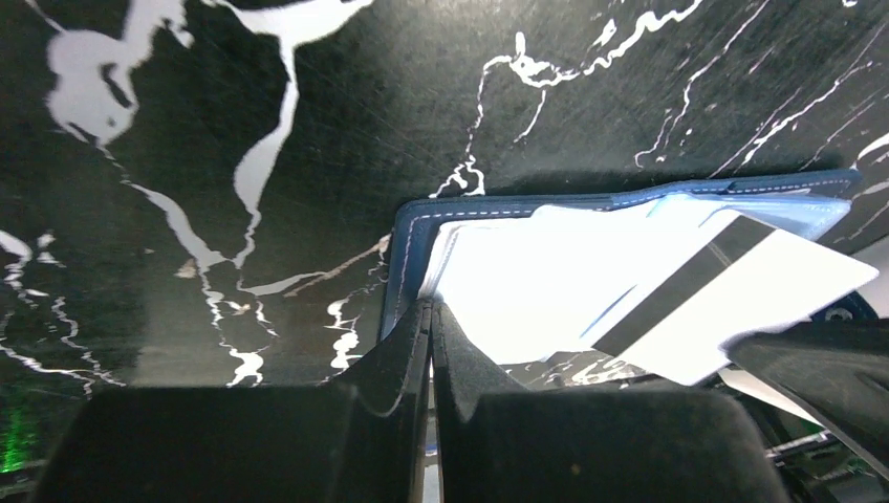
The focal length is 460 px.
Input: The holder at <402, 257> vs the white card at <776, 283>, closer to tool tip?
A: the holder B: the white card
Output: A
